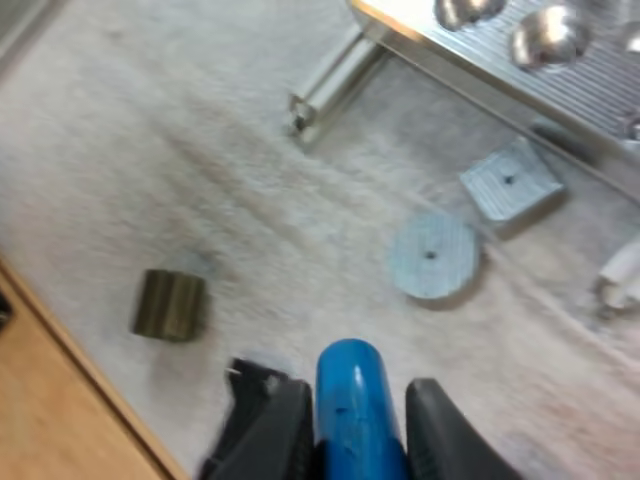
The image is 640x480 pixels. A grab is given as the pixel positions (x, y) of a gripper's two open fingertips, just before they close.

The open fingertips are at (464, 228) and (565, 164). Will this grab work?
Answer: No

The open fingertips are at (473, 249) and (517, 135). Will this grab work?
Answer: No

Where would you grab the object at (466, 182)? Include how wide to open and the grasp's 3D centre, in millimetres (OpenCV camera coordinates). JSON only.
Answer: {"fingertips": [[469, 159], [552, 243]], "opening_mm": 70, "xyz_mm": [101, -28, 342]}

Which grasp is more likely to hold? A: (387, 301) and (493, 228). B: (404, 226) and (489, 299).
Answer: B

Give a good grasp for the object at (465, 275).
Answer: [[377, 230], [510, 304]]

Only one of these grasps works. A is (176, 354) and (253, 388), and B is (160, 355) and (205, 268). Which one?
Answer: B

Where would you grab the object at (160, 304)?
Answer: [[143, 338], [220, 283]]

